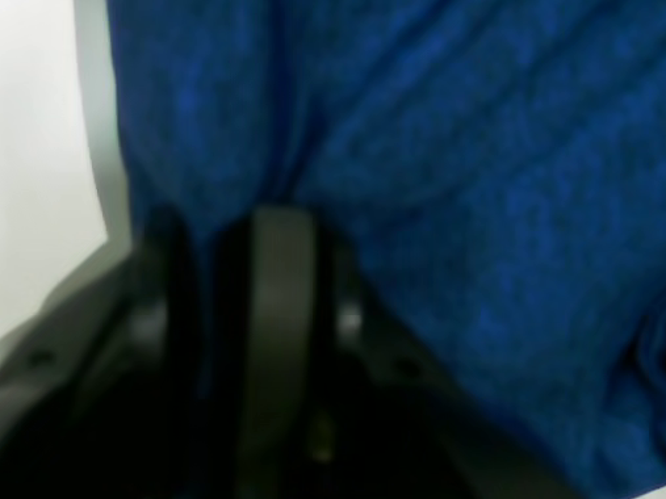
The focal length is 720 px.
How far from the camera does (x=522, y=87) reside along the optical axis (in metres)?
0.12

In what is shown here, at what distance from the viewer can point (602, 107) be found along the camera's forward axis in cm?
12.8

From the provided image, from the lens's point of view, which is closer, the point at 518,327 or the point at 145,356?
the point at 145,356

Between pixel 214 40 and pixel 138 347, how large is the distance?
4.4cm

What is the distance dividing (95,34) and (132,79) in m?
0.02

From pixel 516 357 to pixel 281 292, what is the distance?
0.05 meters

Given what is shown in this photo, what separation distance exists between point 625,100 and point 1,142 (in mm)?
103

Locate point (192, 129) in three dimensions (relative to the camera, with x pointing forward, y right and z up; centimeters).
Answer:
(10.1, -2.0, 1.7)

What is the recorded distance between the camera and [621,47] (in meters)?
0.13

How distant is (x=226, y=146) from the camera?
0.10 meters

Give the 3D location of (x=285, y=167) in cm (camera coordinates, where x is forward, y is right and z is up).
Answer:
(11.2, -0.8, 1.3)

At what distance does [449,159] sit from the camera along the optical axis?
0.396ft

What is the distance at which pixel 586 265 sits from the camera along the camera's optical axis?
0.427ft

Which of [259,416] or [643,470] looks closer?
[259,416]

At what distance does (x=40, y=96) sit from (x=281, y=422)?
64 mm

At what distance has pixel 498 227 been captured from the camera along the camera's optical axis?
125mm

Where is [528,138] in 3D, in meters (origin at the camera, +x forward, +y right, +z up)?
(0.125, 0.032, 0.018)

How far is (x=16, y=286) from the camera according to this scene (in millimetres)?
113

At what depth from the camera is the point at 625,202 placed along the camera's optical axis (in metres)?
0.13

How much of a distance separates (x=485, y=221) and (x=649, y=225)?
31 millimetres

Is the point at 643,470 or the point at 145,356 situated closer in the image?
the point at 145,356
